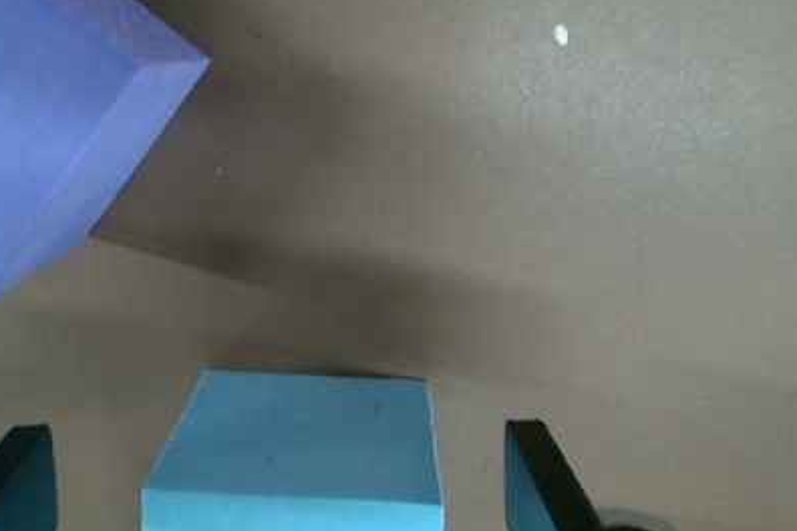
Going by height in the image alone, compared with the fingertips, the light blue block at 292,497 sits lower.
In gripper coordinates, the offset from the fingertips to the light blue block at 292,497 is 0.1 in to the right, 0.4 in down and 0.3 in back.
